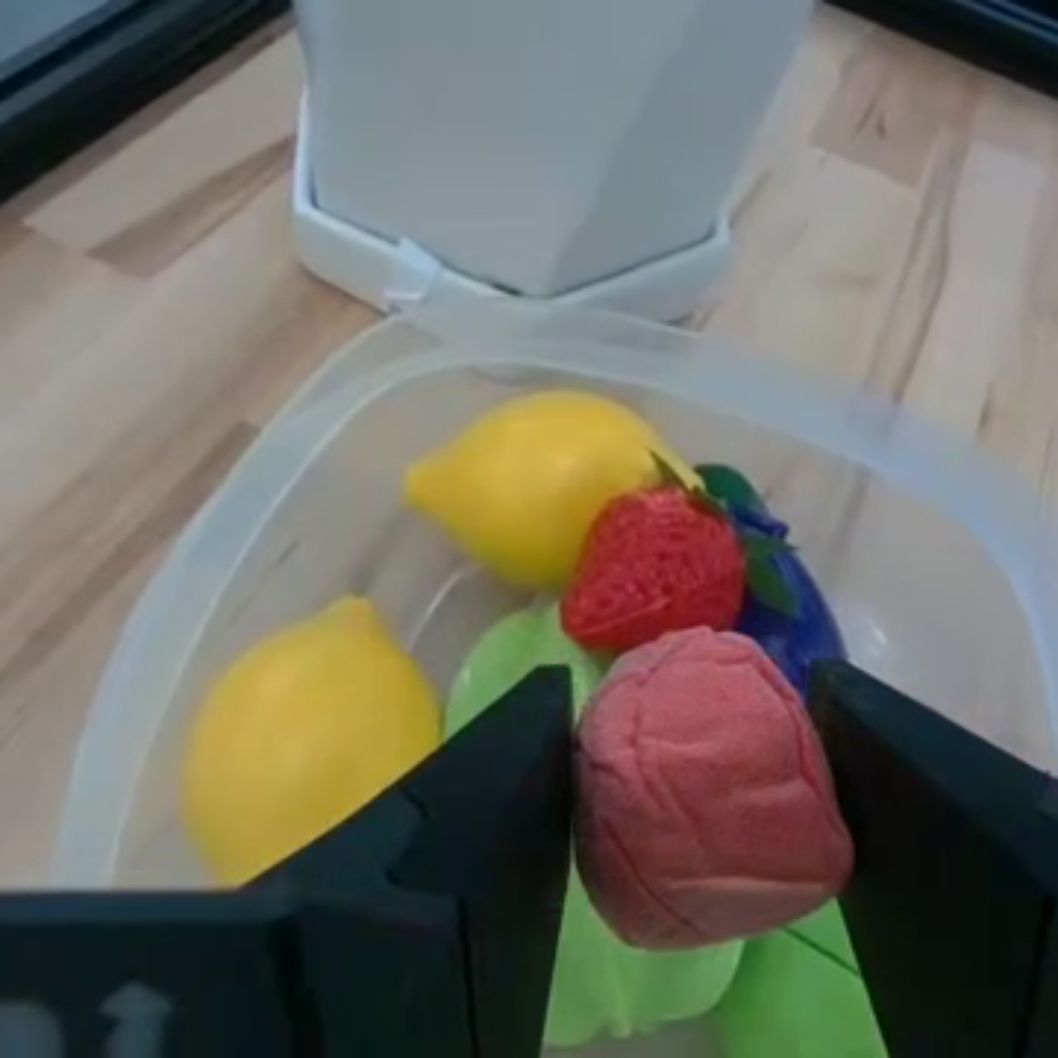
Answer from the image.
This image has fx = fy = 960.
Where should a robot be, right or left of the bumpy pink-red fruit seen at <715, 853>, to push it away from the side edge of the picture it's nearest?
right

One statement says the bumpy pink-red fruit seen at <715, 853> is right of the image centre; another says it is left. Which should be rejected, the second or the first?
the second

